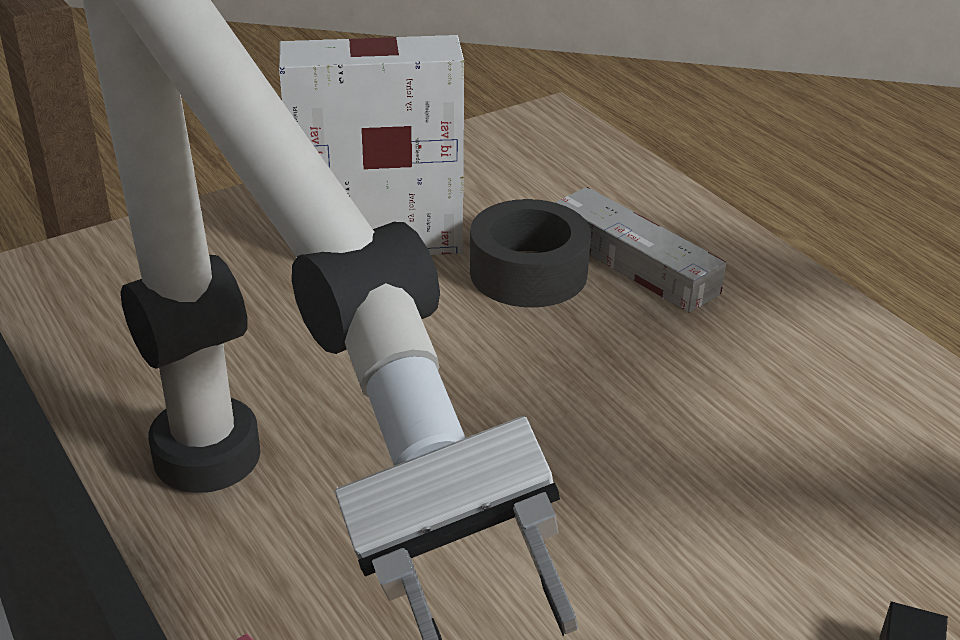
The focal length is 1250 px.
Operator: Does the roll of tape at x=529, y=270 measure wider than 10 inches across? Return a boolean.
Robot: False
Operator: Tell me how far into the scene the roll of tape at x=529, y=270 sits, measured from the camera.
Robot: 44.4 inches
